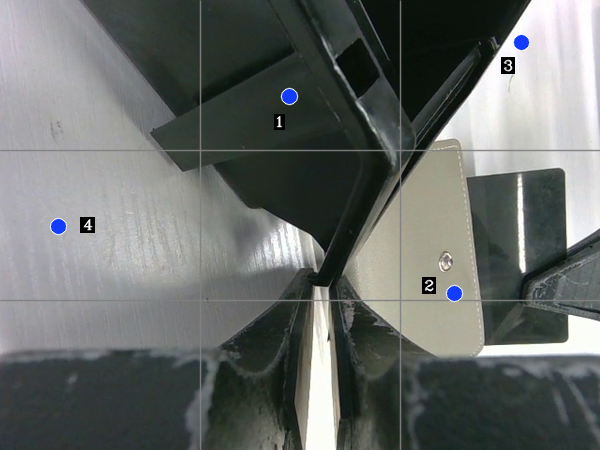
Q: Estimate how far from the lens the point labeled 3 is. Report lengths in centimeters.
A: 26.5 centimeters.
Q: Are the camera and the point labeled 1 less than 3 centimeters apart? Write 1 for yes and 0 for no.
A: 0
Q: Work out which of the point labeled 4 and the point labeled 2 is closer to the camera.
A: The point labeled 4.
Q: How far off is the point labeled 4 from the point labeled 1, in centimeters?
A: 7.1 centimeters.
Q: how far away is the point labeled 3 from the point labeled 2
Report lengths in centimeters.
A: 20.1 centimeters.
